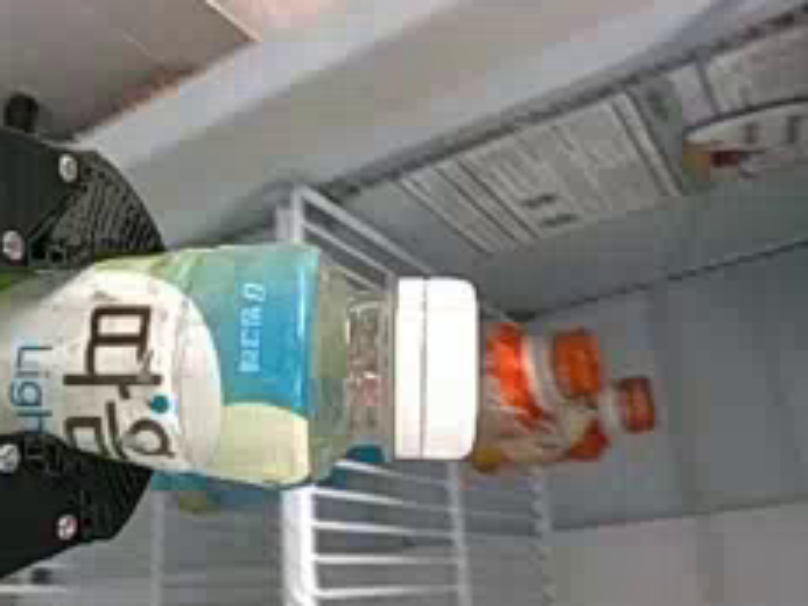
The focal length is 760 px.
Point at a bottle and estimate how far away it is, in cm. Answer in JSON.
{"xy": [211, 359], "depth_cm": 14.4}
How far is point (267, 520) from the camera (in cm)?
79.8
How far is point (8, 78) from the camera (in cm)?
141.7
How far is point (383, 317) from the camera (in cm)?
15.7
